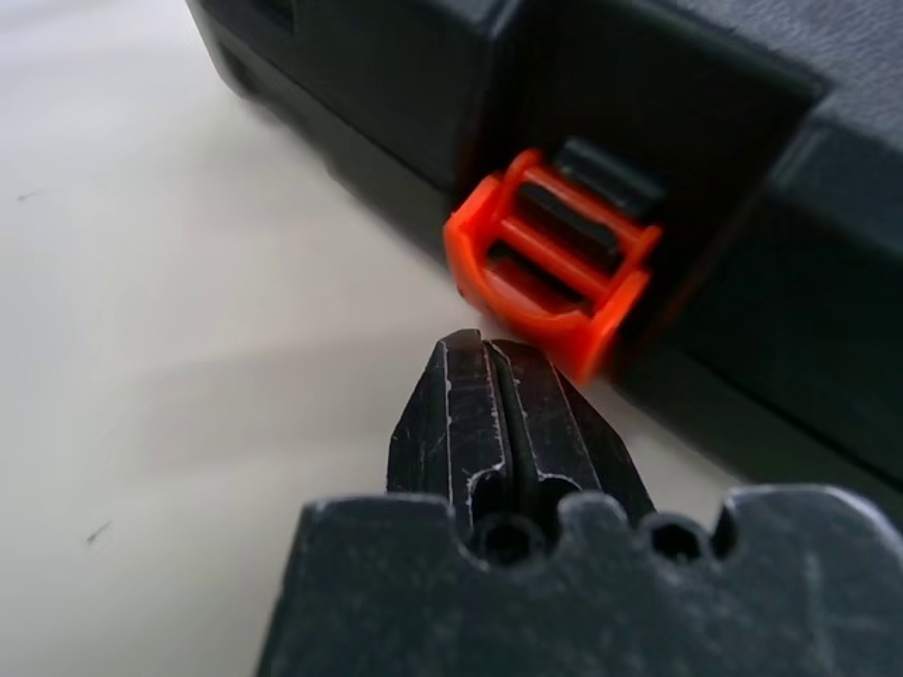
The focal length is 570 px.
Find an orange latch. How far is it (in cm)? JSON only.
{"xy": [518, 267], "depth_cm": 9.0}
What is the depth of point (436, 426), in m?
0.07
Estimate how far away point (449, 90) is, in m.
0.08
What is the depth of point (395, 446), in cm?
7.2
